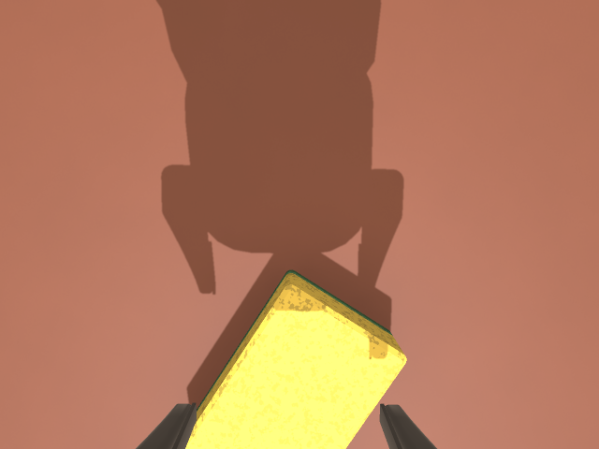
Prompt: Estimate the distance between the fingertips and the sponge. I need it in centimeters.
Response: 2.3 cm

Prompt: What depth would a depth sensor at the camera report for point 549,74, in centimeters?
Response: 18.6 cm

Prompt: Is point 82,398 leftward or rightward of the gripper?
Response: left

